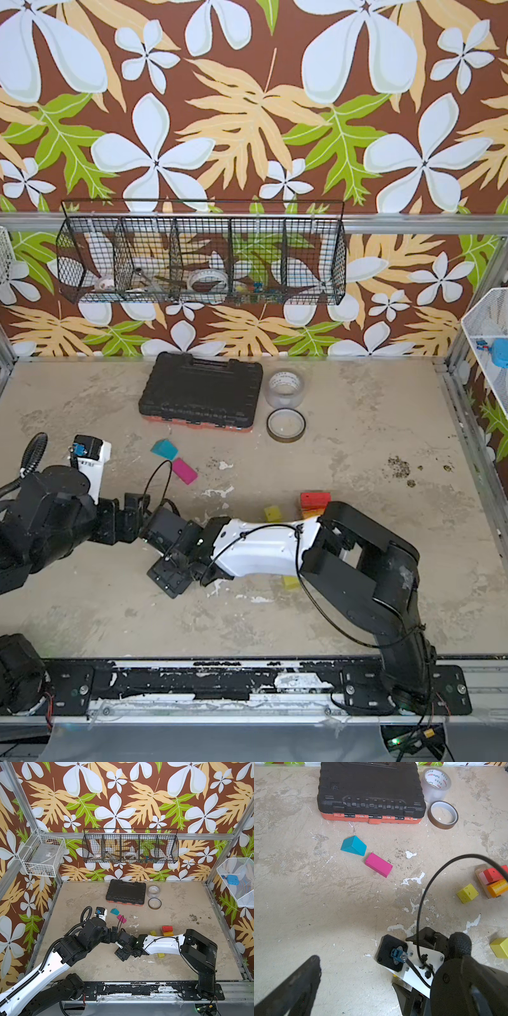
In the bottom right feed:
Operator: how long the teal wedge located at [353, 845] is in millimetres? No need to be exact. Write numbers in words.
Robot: fifty-six millimetres
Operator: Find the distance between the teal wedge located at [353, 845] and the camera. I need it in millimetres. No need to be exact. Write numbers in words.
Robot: three hundred forty-seven millimetres
